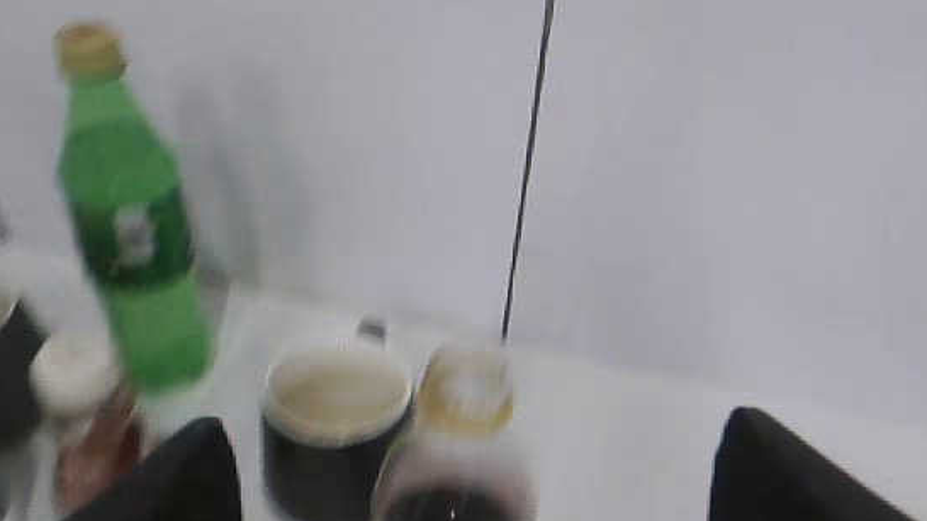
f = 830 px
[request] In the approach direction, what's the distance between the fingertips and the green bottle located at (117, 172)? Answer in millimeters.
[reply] roughly 302 mm
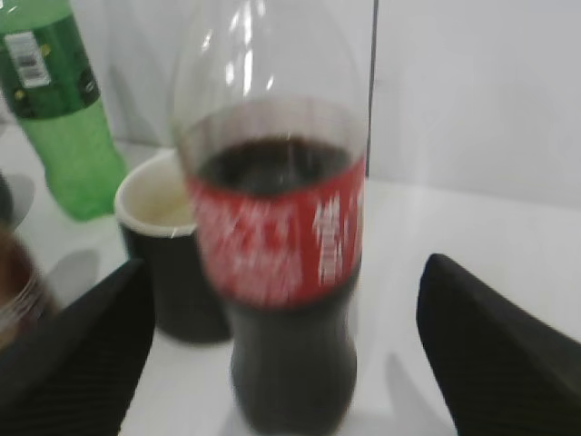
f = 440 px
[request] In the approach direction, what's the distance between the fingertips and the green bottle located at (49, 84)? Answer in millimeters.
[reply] roughly 209 mm
